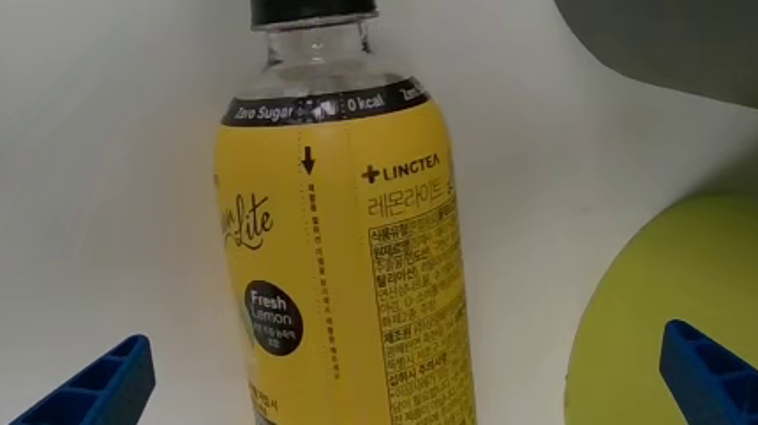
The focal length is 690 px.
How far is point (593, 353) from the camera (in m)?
0.278
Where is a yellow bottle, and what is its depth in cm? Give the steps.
Location: (356, 376)
Endpoints: (243, 325), (463, 294)
Size in the image = sqrt((463 - 243)^2 + (325 - 294)^2) = 222 px
Real size ≈ 5.7 cm
Distance = focal length * real size / size in the image = 690 * 5.7 / 222 = 17.7 cm
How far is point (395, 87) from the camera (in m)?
0.168
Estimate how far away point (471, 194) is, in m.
0.251
